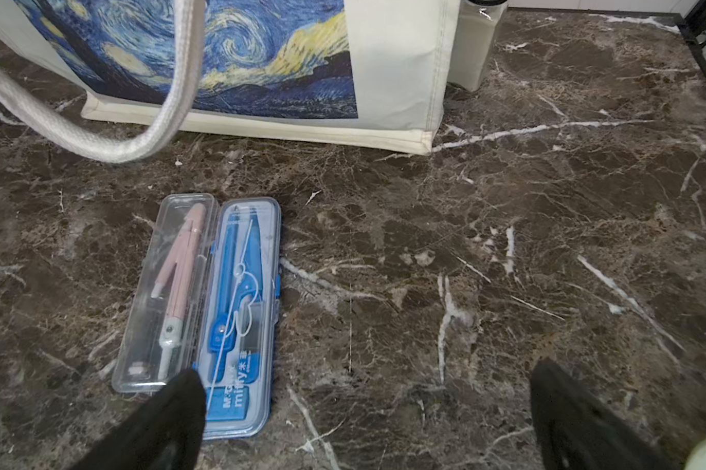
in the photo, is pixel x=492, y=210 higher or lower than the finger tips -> Pixel x=492, y=210 is higher in the photo.
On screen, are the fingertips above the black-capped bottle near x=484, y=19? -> No.
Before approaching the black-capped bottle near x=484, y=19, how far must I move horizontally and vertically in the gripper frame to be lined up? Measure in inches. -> Aligning the claw with the black-capped bottle near x=484, y=19 in the gripper's own frame takes 3.9in to the right and 3.0in up.
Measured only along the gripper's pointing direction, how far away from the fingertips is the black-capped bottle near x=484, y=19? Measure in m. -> 0.263m along the approach axis.
